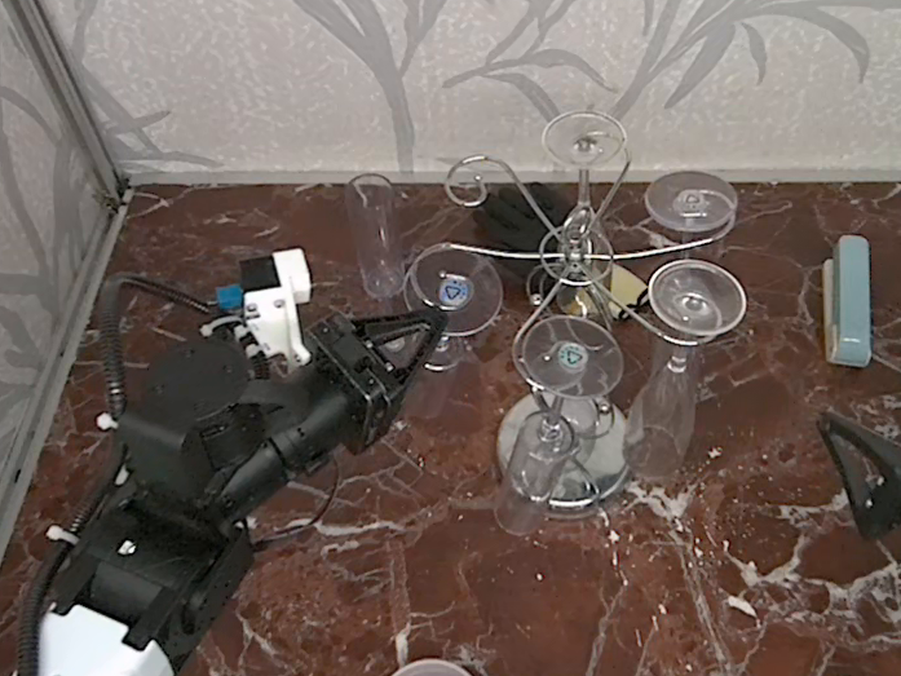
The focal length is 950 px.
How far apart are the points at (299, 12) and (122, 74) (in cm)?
24.4
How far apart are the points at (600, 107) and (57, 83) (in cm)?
64.9
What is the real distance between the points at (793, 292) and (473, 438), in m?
0.42
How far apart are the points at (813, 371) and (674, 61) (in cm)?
40.2
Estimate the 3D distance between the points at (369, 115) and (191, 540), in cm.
74.9
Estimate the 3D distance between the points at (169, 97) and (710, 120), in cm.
68.1
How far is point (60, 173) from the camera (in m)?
1.17
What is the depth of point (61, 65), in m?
1.10
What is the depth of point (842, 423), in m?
0.59
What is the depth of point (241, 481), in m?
0.57
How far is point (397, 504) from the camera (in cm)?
95.2
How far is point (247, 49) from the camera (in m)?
1.13
